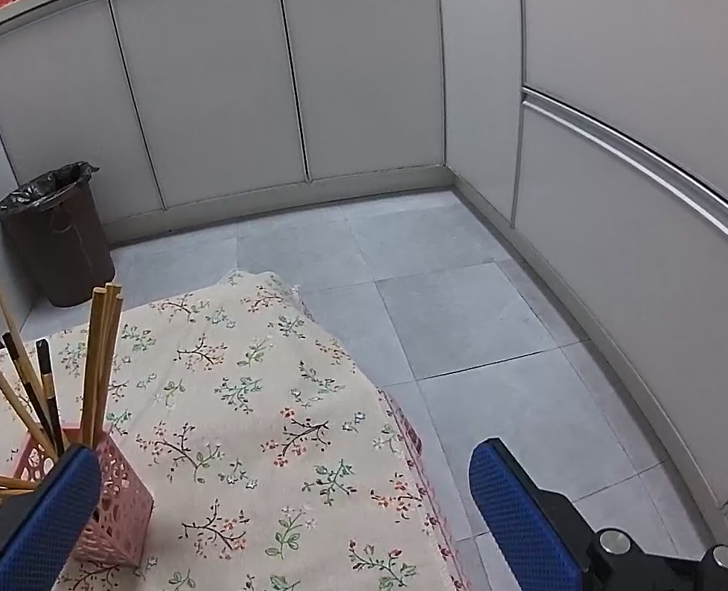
Q1. What depth would a depth sensor at the camera report for the basket at (112, 514)? Answer in centimetres.
A1. 26

Q2. Work out whether point (624, 76) or point (441, 266) is the more distant one.
A2. point (441, 266)

Q3. camera distance: point (385, 485) less than point (452, 122)? True or false?
A3. True.

Q4. In this picture, how far from the camera is point (350, 217)? Answer in centimetres.
A4. 124

Q5. Estimate depth: point (98, 183). Answer in centimetres.
A5. 106

Q6. I need to know if point (475, 230) is closer than 54 centimeters to the camera. True or false?
A6. False.

